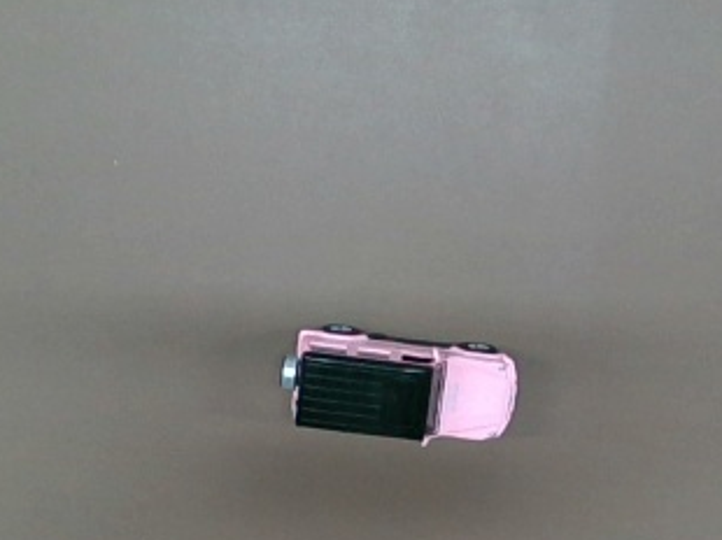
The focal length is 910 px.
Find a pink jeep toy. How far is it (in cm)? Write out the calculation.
Location: (355, 380)
Opposite edges: (282, 370), (512, 401)
Size in pixels = √((512 − 282)² + (401 − 370)²) = 232 px
Actual size ≈ 13.0 cm
Distance = focal length × actual size / size in pixels = 910 × 13.0 / 232 = 51.0 cm
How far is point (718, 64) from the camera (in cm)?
49.9
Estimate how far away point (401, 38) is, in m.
0.498
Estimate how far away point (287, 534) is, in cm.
55.3
